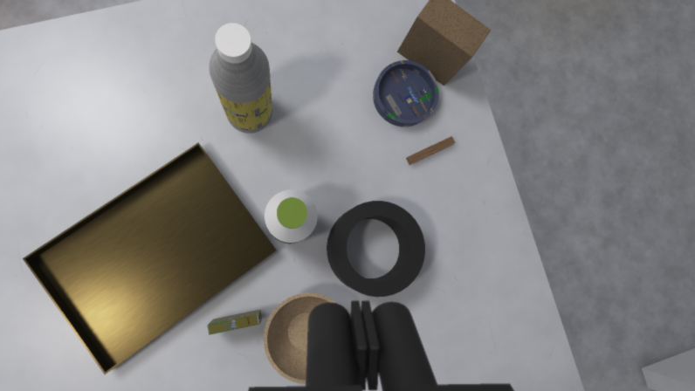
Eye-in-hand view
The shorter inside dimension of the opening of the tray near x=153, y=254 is 157 millimetres.
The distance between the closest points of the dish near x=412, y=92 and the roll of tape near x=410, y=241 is 109 millimetres.
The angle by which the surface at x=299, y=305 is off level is 52°.
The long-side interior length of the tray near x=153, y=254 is 232 millimetres.
